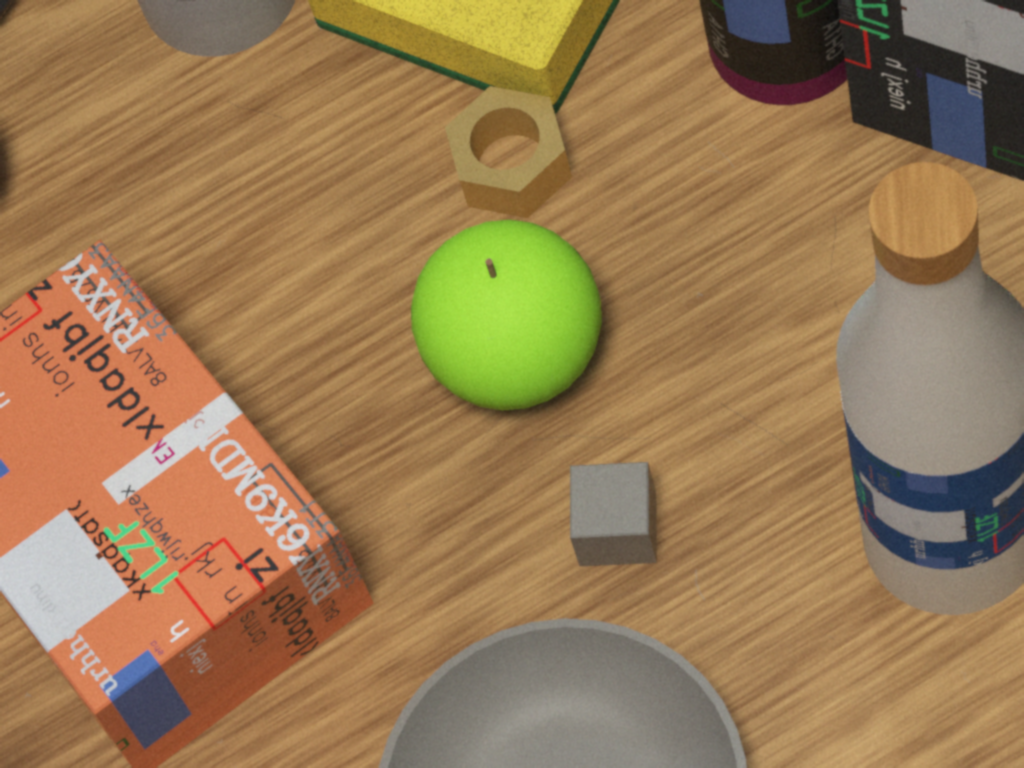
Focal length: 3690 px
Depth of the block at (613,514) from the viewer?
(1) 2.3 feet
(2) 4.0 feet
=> 2
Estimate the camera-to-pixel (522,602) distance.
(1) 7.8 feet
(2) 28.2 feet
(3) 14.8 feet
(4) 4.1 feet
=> 4
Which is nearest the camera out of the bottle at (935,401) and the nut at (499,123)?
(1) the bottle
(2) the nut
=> 1
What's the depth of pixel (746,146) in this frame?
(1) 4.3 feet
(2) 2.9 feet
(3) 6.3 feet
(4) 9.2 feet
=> 1
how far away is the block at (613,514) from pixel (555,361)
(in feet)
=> 0.2 feet
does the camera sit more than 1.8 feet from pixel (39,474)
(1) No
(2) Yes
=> 2
